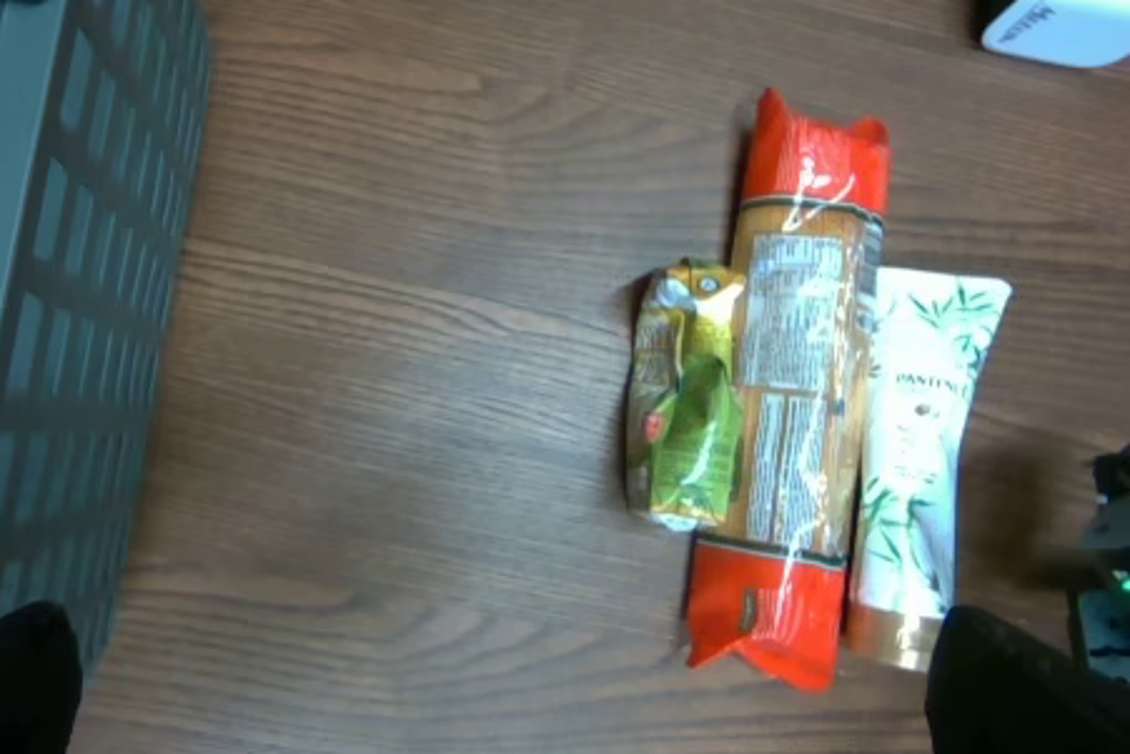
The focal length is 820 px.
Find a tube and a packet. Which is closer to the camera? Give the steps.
Tube: pixel (943, 309), depth ≈ 44.1 cm
Packet: pixel (685, 417), depth ≈ 39.1 cm
Comparison: 39.1 < 44.1
Answer: packet
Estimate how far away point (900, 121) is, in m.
0.48
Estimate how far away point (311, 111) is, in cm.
44.1
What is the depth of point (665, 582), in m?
0.44
